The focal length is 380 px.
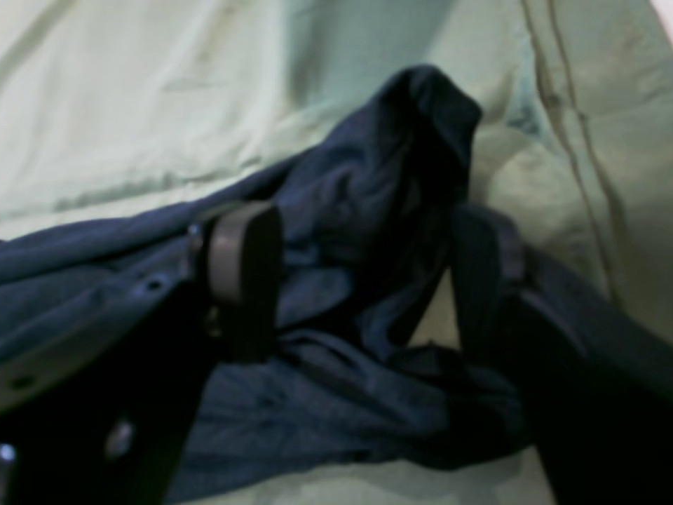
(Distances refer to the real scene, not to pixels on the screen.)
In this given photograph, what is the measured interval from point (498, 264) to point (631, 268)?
0.348 ft

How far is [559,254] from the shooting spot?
15.3 centimetres

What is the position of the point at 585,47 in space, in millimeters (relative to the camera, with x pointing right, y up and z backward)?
(119, 98, -175)

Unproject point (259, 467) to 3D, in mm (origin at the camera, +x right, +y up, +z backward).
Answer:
(-28, -79, -143)

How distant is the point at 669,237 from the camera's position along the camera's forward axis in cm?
14.3

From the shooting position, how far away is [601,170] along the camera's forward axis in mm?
157

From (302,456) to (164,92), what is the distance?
0.231 m

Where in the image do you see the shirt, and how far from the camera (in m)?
[374,168], 0.124 m

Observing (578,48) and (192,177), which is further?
(192,177)

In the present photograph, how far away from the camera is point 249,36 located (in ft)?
0.797

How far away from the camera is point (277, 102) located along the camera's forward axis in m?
0.221

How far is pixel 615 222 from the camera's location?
0.150 metres

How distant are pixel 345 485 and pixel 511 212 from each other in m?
0.129

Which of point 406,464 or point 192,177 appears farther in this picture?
point 192,177

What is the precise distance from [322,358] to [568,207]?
0.120 metres

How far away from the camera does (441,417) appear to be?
4.54 inches

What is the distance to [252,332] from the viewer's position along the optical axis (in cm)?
8.8

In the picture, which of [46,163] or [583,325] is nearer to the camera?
[583,325]
